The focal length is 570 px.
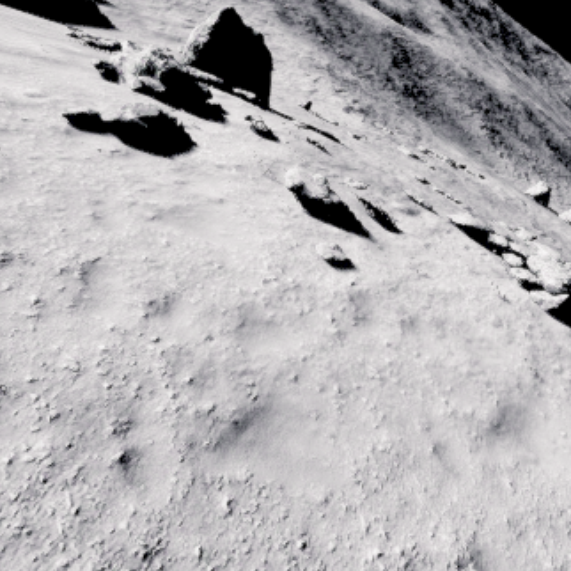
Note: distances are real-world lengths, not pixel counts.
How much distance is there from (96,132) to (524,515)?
9.36 m

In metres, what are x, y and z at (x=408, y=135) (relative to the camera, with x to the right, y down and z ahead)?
(9.79, -12.20, 45.63)

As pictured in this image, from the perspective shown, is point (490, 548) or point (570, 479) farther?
point (570, 479)

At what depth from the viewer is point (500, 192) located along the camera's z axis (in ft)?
131

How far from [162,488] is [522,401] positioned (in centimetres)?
613

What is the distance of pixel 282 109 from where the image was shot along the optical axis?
1005 inches

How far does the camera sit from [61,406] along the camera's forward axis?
5.83 m

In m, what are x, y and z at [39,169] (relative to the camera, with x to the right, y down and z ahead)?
(-3.97, -1.89, 8.83)

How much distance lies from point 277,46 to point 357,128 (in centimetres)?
1860

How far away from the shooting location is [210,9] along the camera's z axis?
4656cm

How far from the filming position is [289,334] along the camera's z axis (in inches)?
318

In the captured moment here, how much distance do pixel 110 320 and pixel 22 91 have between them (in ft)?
21.0

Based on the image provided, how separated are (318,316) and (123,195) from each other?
3.75 m

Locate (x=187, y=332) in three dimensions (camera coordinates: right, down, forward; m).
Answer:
(-1.29, 0.58, 7.31)

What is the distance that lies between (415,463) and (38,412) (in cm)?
461

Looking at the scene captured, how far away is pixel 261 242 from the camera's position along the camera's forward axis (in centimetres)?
962

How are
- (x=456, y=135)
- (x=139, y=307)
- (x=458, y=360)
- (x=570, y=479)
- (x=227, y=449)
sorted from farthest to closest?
(x=456, y=135), (x=458, y=360), (x=570, y=479), (x=139, y=307), (x=227, y=449)

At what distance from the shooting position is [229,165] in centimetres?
1156

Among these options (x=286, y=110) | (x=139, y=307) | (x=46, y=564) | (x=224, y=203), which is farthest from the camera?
(x=286, y=110)

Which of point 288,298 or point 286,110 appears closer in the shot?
point 288,298

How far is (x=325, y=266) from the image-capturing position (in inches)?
384

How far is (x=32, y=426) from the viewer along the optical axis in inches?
219

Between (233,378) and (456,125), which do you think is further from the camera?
(456,125)
